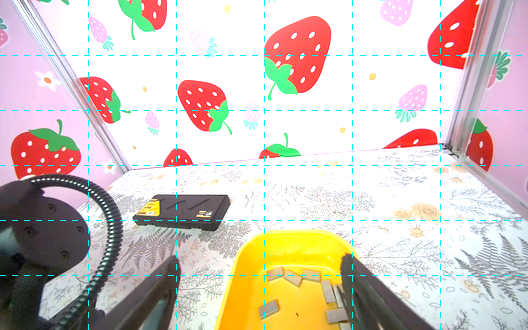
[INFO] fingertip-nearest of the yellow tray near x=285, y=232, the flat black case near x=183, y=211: The yellow tray
